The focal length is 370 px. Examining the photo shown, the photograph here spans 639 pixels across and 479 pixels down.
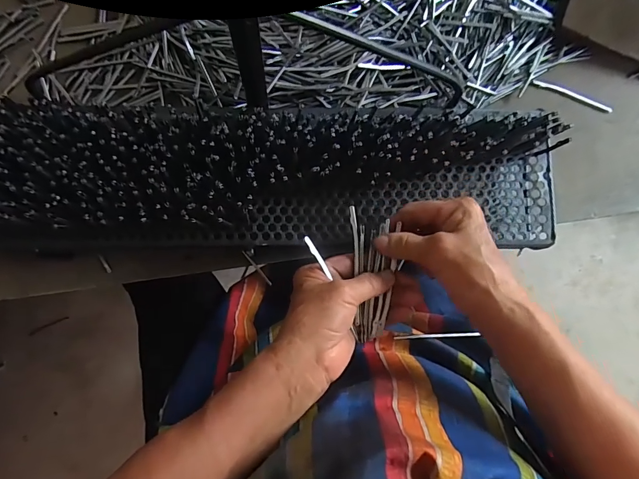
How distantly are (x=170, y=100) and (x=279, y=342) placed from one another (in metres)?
0.338

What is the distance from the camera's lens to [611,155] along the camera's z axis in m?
0.511

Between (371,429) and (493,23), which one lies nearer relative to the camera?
(371,429)

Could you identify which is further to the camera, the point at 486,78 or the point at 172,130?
the point at 486,78

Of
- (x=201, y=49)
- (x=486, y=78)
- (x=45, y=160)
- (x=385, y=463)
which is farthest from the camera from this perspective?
(x=486, y=78)

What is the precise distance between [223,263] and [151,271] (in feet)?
0.293

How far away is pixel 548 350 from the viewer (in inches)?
11.01

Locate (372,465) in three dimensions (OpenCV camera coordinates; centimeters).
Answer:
(3.3, 14.6, 24.3)

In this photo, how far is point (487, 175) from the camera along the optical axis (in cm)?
40.5

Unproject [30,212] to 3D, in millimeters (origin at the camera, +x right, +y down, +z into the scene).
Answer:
(-256, -24, 314)

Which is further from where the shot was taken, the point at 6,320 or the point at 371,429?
the point at 6,320

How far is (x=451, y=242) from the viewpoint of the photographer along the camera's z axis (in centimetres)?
29.6

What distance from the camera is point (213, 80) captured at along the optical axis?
432mm

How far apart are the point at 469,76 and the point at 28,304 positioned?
3.513 ft

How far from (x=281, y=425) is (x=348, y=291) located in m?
0.113

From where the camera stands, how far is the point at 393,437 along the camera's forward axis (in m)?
0.257

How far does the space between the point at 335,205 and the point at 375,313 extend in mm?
118

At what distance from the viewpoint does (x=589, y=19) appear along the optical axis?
477 mm

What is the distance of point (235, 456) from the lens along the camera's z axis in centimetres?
26.3

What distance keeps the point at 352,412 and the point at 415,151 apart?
0.230m

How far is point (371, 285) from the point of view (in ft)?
1.029

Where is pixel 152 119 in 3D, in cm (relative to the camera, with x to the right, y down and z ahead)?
(-15.1, -10.8, 32.8)

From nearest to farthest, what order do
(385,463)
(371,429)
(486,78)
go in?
(385,463) → (371,429) → (486,78)
